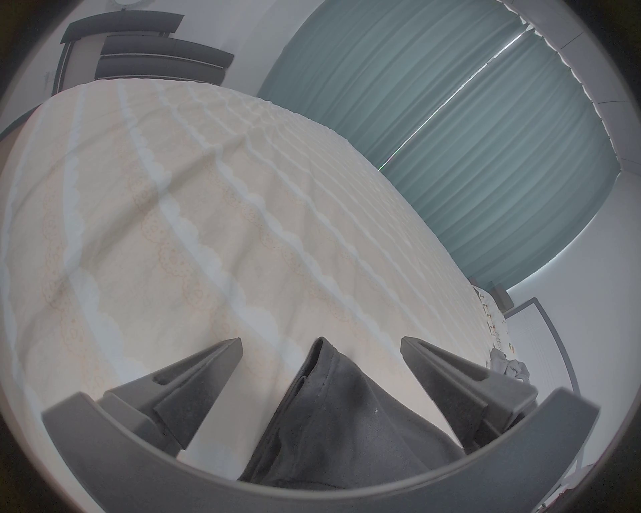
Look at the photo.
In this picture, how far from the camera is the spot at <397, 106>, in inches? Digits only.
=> 41.6
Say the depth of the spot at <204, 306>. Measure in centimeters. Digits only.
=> 8.9
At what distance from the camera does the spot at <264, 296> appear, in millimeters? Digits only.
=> 117
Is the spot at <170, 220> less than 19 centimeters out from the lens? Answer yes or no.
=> yes
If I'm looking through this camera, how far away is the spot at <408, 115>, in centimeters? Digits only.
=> 106.0
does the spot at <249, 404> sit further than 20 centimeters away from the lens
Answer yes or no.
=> no
